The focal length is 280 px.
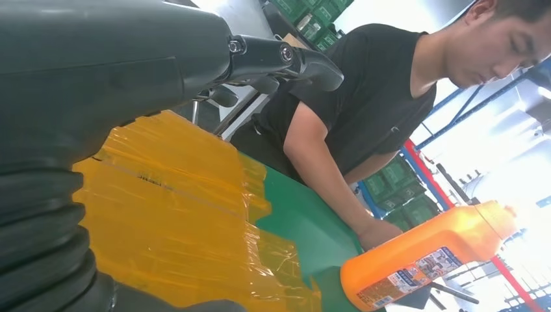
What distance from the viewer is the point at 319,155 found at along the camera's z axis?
1.890 ft

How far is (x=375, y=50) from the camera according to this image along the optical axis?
22.80 inches

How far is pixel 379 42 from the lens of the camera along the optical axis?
579 mm

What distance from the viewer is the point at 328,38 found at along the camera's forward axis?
2.43 meters

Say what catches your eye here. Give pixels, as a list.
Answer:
- person (364,97)
